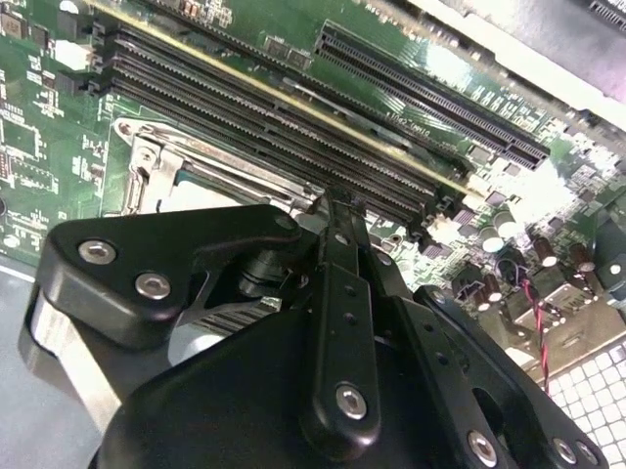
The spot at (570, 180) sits 150 mm from the camera.
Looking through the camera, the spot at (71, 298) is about 66 mm away.
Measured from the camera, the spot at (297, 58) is 135 mm away.
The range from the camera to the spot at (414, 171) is 153 mm.
